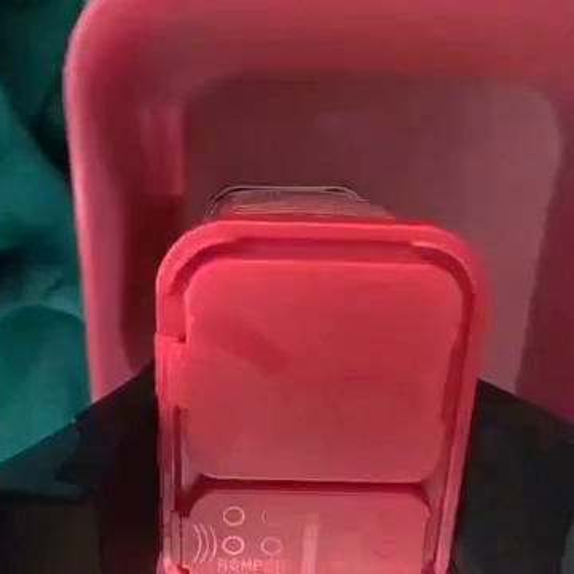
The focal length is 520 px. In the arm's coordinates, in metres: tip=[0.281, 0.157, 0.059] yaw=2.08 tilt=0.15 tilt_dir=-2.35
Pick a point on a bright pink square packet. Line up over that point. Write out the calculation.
Bright pink square packet: at (314, 391)
Spot straight below the gripper: (294, 383)
Gap right in the image ≈ 0.001 m
Gap up in the image ≈ 0.012 m
Image right, in the arm's axes = (cos(yaw), sin(yaw)) = (cos(2.08), sin(2.08)) = (-0.487, 0.873)
Image up, in the arm's axes = (-sin(yaw), cos(yaw)) = (-0.873, -0.487)
Move = gap right × image right + gap up × image up = 0.001 × (-0.487, 0.873) + 0.012 × (-0.873, -0.487) = (-0.011, -0.005) m
Goal = tip + move = (0.281, 0.157) + (-0.011, -0.005) = (0.270, 0.152) m
Length of the move = √((-0.011)² + (-0.005)²) = 0.012 m
Already lined up (within 0.02 m)? 0.012 < 0.02, so yes
